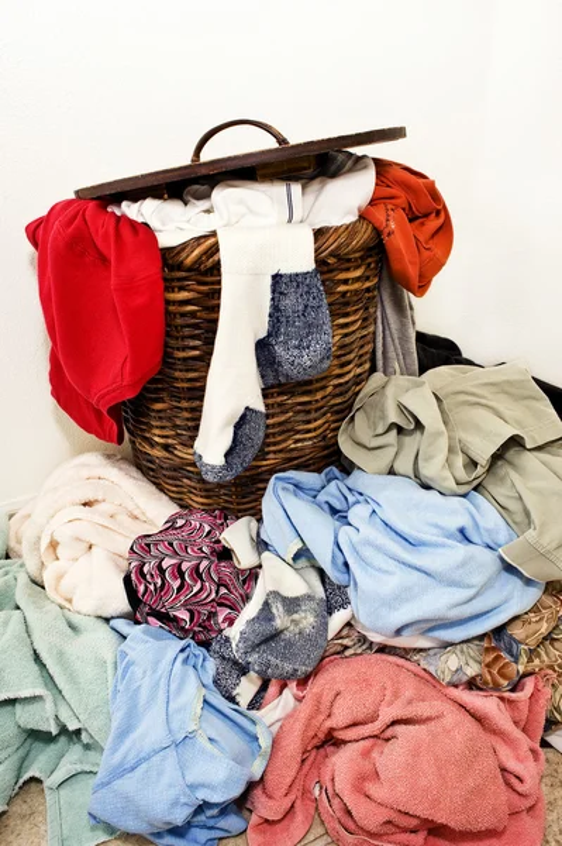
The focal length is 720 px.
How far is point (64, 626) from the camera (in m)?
1.00
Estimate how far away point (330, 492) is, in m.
1.03
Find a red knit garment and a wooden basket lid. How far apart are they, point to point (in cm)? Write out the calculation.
Red knit garment: pixel (99, 310), depth ≈ 91.1 cm
Wooden basket lid: pixel (235, 161), depth ≈ 81.4 cm
Difference across the image ≈ 23.5 cm
Depth difference = 91.1 - 81.4 = 9.7 cm
Straight-line distance = sqrt(difference across the image^2 + depth difference^2) = sqrt(23.5^2 + 9.7^2) = 25.4 cm
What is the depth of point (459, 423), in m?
1.00
